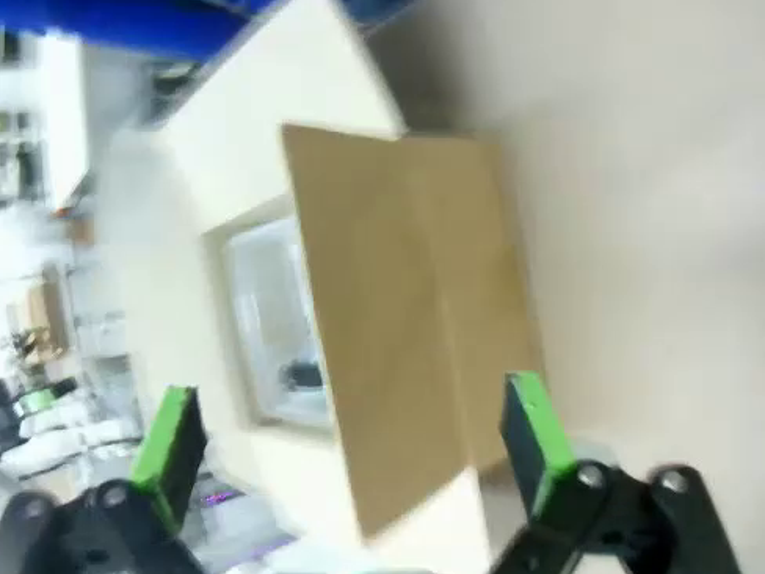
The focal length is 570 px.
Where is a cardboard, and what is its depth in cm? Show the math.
Position in the image: (405, 220)
Opposite edges: (389, 142), (455, 476)
Size in the image = √((455 - 389)² + (476 - 142)²) = 340 px
True size ≈ 22.8 cm
Depth = focal length × true size / size in the image = 570 × 22.8 / 340 = 38.2 cm
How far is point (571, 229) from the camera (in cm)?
38.9
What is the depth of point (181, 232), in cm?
95.6
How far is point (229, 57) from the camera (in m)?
0.469
